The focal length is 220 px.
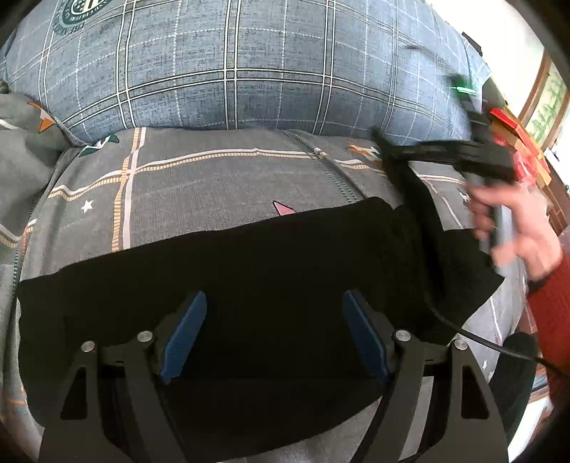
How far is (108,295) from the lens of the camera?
0.340 feet

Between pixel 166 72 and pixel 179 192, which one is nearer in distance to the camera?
pixel 179 192

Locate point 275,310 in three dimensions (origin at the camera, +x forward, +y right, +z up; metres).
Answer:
(0.122, 0.001, -0.045)

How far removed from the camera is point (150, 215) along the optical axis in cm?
16.8

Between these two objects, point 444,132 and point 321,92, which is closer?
point 321,92

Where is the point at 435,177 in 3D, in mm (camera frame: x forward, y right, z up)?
(349, 324, 111)

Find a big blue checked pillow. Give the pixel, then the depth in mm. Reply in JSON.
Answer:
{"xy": [249, 64], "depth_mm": 243}

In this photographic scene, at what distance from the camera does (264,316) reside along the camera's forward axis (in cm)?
11.9

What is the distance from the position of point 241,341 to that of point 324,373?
0.166ft

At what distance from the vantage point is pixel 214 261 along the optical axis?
133 mm

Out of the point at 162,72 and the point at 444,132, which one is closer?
the point at 162,72

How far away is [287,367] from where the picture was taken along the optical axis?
0.342ft

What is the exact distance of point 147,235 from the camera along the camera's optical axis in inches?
6.17

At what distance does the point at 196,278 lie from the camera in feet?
0.407

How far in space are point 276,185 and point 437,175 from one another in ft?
1.259

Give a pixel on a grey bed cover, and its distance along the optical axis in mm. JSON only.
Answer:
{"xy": [200, 177], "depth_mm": 208}

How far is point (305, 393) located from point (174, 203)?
178mm

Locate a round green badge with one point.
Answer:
(85, 11)

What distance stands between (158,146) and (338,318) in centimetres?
27.0

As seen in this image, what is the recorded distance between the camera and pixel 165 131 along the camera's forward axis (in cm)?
26.0
